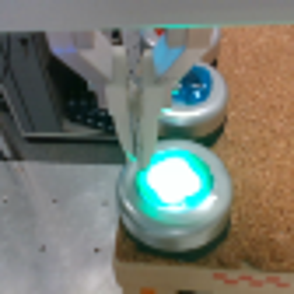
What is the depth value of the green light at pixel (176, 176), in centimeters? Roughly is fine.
21 cm.
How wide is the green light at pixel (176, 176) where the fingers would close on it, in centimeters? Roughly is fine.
Roughly 4 cm.
